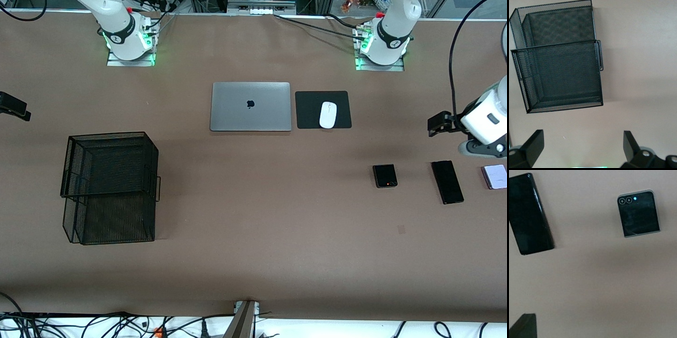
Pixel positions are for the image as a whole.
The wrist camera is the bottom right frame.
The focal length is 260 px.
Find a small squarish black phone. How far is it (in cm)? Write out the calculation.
Position in the image: (637, 214)
Opposite edges: (634, 193), (642, 234)
Apparent size = √((642 - 634)² + (234 - 193)²) = 42 px
Real size ≈ 8.3 cm
Distance from the camera = focal length × real size / apparent size = 260 × 8.3 / 42 = 51.4 cm
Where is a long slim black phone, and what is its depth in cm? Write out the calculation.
Position in the image: (525, 213)
Opposite edges: (513, 176), (538, 252)
Apparent size = √((538 - 513)² + (252 - 176)²) = 80 px
Real size ≈ 15.6 cm
Distance from the camera = focal length × real size / apparent size = 260 × 15.6 / 80 = 50.7 cm
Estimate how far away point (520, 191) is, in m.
0.500
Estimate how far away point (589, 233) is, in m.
0.523
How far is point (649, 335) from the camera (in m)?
0.575
